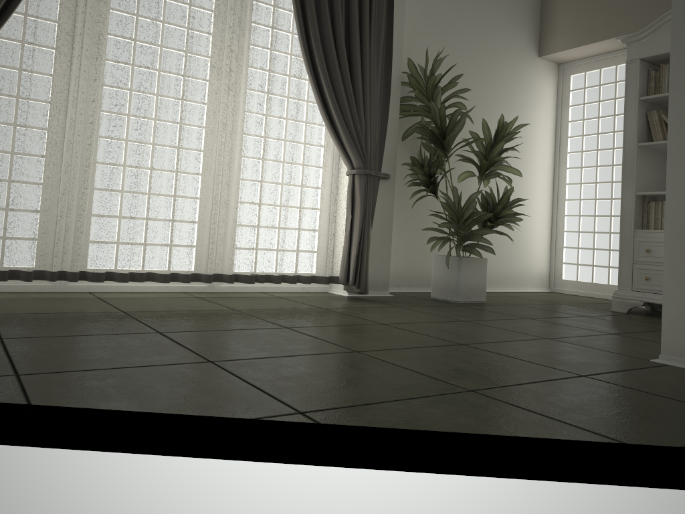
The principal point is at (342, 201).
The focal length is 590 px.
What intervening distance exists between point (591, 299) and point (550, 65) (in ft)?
8.35

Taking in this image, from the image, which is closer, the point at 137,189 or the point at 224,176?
the point at 137,189

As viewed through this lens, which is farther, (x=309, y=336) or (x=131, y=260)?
(x=131, y=260)

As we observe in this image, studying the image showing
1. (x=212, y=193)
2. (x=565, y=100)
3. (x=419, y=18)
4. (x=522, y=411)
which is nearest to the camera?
(x=522, y=411)

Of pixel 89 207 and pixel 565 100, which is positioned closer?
pixel 89 207

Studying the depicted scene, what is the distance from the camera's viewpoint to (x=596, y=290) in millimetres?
5944

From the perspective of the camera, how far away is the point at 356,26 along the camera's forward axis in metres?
4.31

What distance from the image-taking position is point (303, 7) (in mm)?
4144

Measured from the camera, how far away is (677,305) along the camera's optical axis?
2.53 meters

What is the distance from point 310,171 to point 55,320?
2.14 m

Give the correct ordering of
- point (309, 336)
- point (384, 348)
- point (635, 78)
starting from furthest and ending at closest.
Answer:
point (635, 78)
point (309, 336)
point (384, 348)

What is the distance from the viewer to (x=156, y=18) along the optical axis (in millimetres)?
3675

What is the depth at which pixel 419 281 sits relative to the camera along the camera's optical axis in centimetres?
536

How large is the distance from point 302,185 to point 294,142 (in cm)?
31

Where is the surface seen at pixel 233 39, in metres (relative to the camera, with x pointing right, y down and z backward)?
(-0.74, -1.10, -4.02)

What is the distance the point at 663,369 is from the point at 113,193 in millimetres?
2977

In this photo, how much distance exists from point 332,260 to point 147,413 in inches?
109

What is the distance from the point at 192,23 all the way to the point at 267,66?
584 mm

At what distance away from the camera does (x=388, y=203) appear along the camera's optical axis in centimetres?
479

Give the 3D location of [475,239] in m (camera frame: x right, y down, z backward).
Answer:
(1.01, 0.30, -4.51)

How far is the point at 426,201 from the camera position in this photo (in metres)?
5.42

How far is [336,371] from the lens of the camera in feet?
6.53

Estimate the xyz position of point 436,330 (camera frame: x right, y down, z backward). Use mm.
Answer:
(485, 670, -3050)
